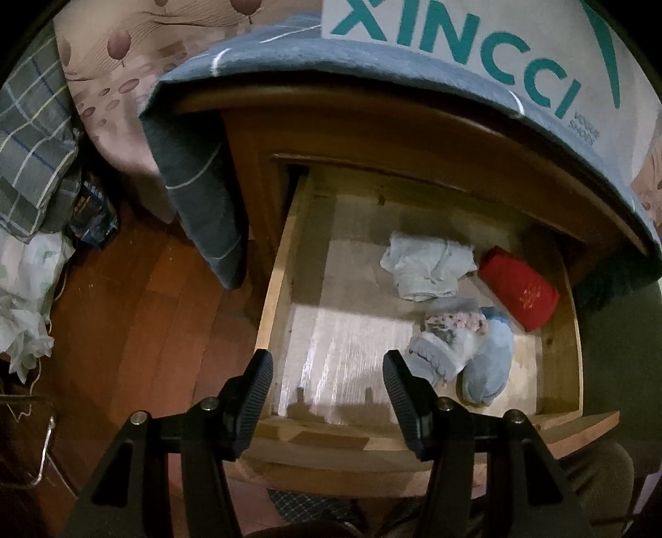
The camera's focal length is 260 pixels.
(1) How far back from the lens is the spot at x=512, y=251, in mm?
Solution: 312
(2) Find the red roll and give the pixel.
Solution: x=521, y=290
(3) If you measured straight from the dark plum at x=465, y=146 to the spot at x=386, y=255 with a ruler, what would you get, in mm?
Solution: No dark plum in view
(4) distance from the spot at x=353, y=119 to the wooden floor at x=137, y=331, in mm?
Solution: 625
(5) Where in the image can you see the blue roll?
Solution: x=488, y=364
